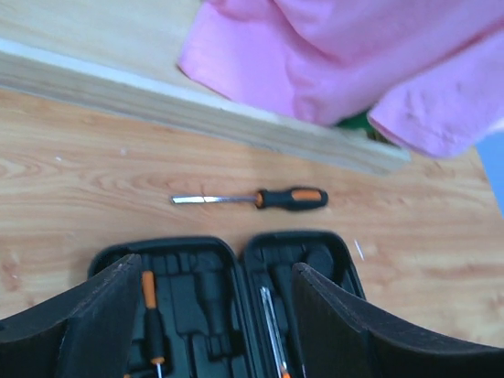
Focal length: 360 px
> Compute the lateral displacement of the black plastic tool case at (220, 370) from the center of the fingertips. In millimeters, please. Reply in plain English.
About 4 mm right, I think.
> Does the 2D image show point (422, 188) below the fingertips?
No.
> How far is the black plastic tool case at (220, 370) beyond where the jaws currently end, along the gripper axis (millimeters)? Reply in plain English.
Estimated 22 mm.
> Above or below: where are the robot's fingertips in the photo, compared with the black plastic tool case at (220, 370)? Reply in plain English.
In the photo, the robot's fingertips are above the black plastic tool case at (220, 370).
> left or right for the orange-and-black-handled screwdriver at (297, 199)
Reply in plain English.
right
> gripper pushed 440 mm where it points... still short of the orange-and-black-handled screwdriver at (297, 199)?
no
